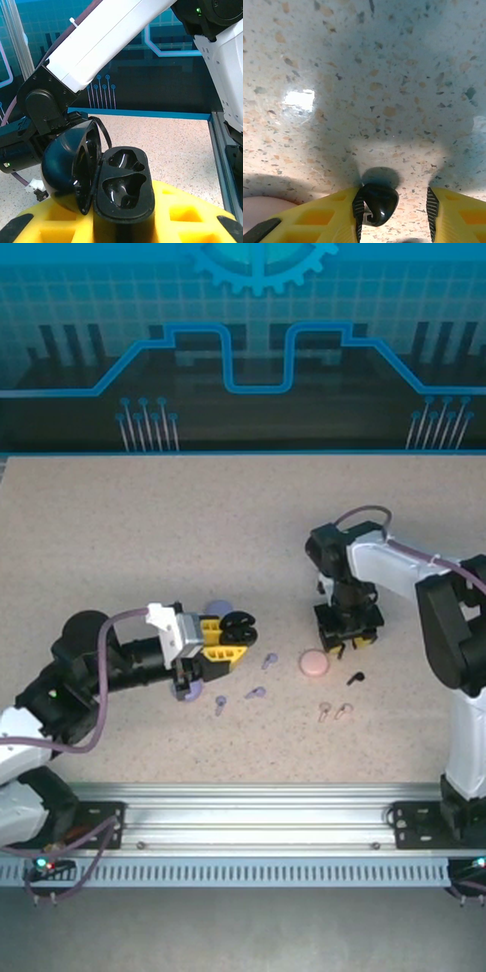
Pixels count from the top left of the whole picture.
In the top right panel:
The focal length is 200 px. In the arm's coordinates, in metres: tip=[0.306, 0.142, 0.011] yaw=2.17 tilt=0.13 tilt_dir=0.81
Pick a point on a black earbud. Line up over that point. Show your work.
Black earbud: at (377, 202)
Where the gripper would land: (395, 197)
Gap right in the image ~ -0.008 m
Gap up in the image ~ 0.006 m, ignoring height (the point only appears below the landing spot because of the viewpoint)
Image right, in the arm's axes = (cos(yaw), sin(yaw)) = (cos(2.17), sin(2.17)) = (-0.564, 0.826)
Image up, in the arm's axes = (-sin(yaw), cos(yaw)) = (-0.826, -0.564)
Move = gap right * image right + gap up * image up = -0.008 * (-0.564, 0.826) + 0.006 * (-0.826, -0.564) = (0.000, -0.010) m
New position = tip + move = (0.306, 0.142) + (0.000, -0.010) = (0.306, 0.132) m
Distance to move = sqrt(0.000**2 + (-0.010)**2) = 0.010 m
Lined up to begin with (within 0.02 m)? 0.010 < 0.02, so yes
